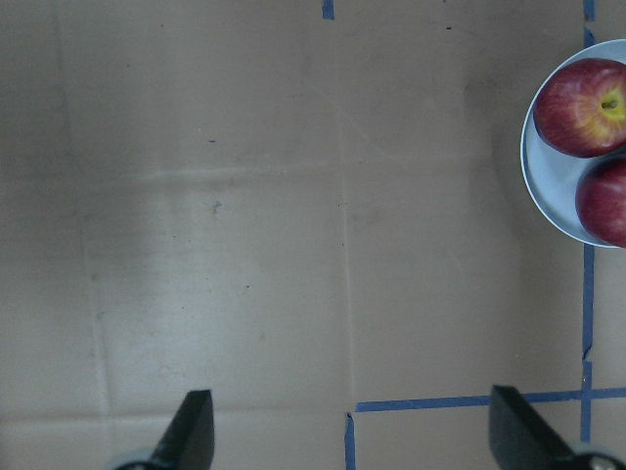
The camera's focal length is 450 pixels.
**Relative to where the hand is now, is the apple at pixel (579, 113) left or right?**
My answer: right.

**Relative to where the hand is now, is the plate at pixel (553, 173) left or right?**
My answer: right.

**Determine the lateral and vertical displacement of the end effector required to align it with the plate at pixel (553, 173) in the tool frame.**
Move the gripper 0.205 metres to the right and 0.085 metres up.

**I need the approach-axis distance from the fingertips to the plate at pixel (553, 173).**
Close to 0.268 metres.

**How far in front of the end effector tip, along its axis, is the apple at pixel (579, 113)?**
Roughly 0.206 metres ahead of the tips.

